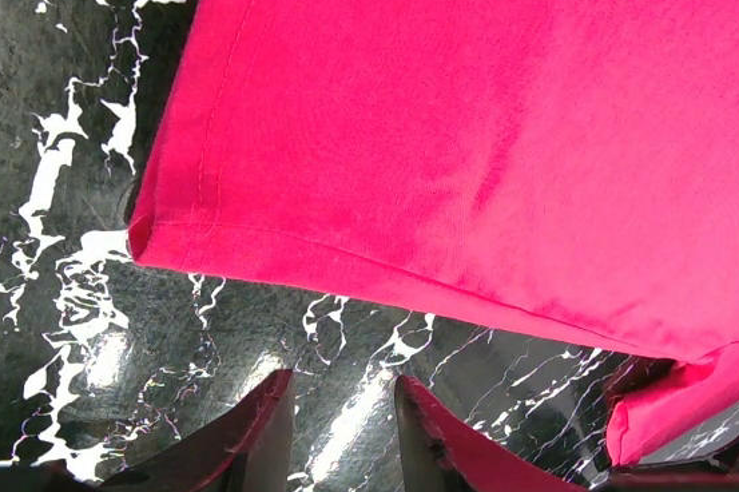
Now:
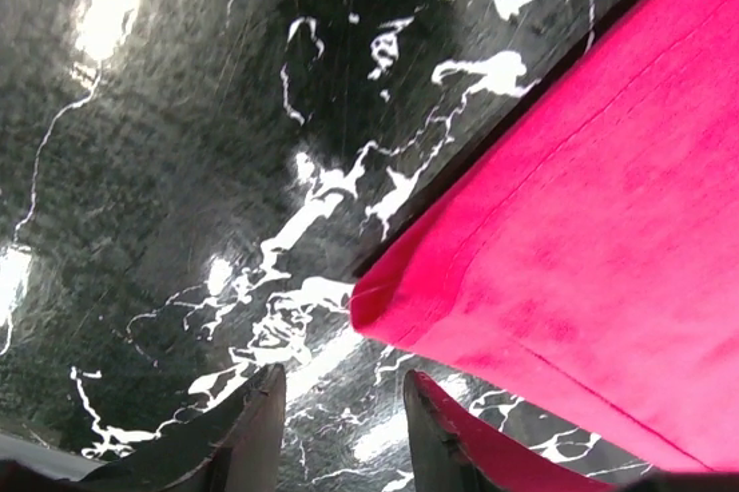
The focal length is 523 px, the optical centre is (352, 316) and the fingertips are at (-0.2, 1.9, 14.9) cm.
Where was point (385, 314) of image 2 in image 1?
[154, 237]
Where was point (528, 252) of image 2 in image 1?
[268, 147]
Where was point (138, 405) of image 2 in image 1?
out of view
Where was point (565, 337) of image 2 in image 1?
[344, 222]
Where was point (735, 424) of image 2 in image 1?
[531, 264]
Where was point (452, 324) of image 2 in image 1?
[230, 235]
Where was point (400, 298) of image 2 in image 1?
[160, 217]
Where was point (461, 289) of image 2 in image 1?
[221, 197]
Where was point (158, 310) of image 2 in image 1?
out of view
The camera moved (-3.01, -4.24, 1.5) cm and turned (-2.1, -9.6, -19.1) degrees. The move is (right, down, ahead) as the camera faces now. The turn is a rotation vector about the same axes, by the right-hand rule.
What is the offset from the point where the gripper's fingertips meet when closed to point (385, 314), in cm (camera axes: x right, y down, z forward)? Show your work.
Match in image 1: (154, 237)
Lens distortion: small
Without the rotation = (154, 237) rotated by (2.1, 9.6, 19.1) degrees = (284, 177)
Disparity in y = 177 - 314 = -137 px
Pixels from centre = 177 - 316 = -139 px
Depth = (focal length · move down - pixels from centre · move ahead) / disparity = (523 · (-4.24) - (-139) · 1.5) / (-137) = (-2217.52 - (-208.5)) / (-137) = -2009.02 / (-137) = 14.7 cm
Right of the camera = (x - centre x) · depth / focal length = (385 - 352) · 14.7 / 523 = 0.9 cm
Down from the camera = (y - centre y) · depth / focal length = (314 - 316) · 14.7 / 523 = -0.1 cm
From the fingertips = (right, down, depth) - fingertips = (0.9, -0.1, 14.7) - (-0.2, 1.9, 14.9) = (1.1, -2.0, -0.2) cm
Between the fingers? maybe
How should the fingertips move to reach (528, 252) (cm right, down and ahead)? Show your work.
Match in image 1: (268, 147)
Lens distortion: small
Without the rotation = (268, 147) rotated by (2.1, 9.6, 19.1) degrees = (418, 123)
Disparity in y = 123 - 252 = -129 px
Pixels from centre = 123 - 316 = -193 px
Depth = (focal length · move down - pixels from centre · move ahead) / disparity = (523 · (-4.24) - (-193) · 1.5) / (-129) = (-2217.52 - (-289.5)) / (-129) = -1928.02 / (-129) = 14.9 cm
Right of the camera = (x - centre x) · depth / focal length = (528 - 352) · 14.9 / 523 = 5.0 cm
Down from the camera = (y - centre y) · depth / focal length = (252 - 316) · 14.9 / 523 = -1.8 cm
From the fingertips = (right, down, depth) - fingertips = (5.0, -1.8, 14.9) - (-0.2, 1.9, 14.9) = (5.2, -3.7, 0.0) cm
Between the fingers? no
